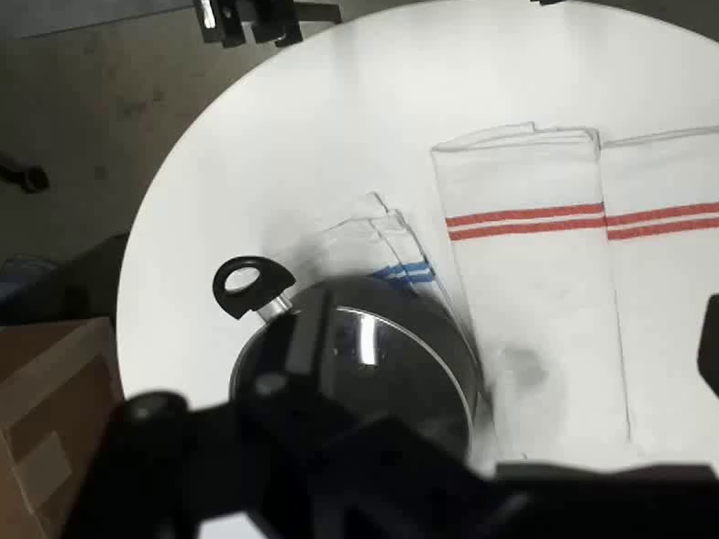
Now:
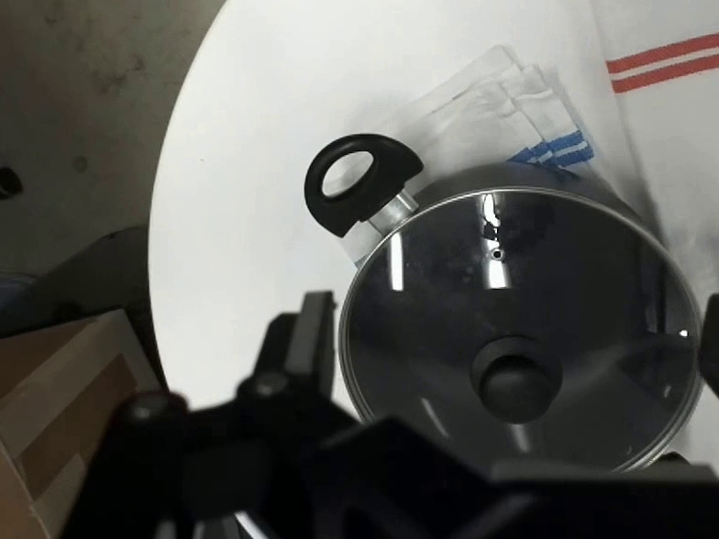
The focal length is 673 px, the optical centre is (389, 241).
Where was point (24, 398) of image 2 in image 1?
[18, 384]
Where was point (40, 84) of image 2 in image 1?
[74, 102]
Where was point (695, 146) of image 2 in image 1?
[505, 284]
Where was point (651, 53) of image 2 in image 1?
[475, 217]
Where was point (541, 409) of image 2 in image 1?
hidden
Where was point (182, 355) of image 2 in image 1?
[137, 372]
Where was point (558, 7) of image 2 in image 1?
[415, 174]
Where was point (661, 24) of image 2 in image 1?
[483, 198]
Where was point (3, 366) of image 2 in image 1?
[8, 352]
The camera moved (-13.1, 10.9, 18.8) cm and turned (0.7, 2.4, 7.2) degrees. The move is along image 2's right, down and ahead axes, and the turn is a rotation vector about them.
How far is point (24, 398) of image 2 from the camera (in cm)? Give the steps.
In image 1: (18, 384)
Lens distortion: small
Without the rotation = (18, 384) rotated by (-0.7, -2.4, -7.2) degrees = (1, 445)
Disparity in y = 445 − 398 = 47 px
Pixels from centre = 445 − 241 = 204 px
Depth = (focal length × move down − pixels from centre × move ahead) ÷ disparity = (673 × 10.9 − 204 × 18.8) ÷ 47 = (7335.7 − 3835.2) ÷ 47 = 3500.5 ÷ 47 = 74.5 cm
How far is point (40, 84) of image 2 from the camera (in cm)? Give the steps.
In image 1: (74, 102)
Lens distortion: small
Without the rotation = (74, 102) rotated by (-0.7, -2.4, -7.2) degrees = (25, 151)
Disparity in y = 151 − 84 = 67 px
Pixels from centre = 151 − 241 = -90 px
Depth = (focal length × move down − pixels from centre × move ahead) ÷ disparity = (673 × 10.9 − (-90) × 18.8) ÷ 67 = (7335.7 − (-1692)) ÷ 67 = 9027.7 ÷ 67 = 134.7 cm
